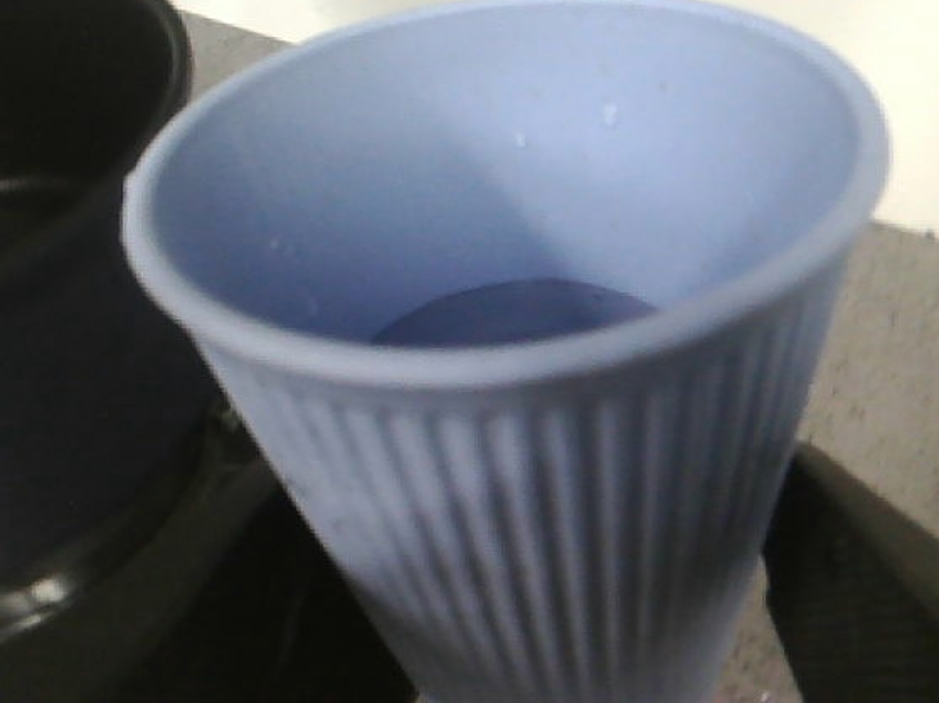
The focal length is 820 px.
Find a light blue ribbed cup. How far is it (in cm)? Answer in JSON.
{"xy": [541, 510], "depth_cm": 7.3}
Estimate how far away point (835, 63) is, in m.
0.10
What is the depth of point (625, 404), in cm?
6.5
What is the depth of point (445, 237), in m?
0.13
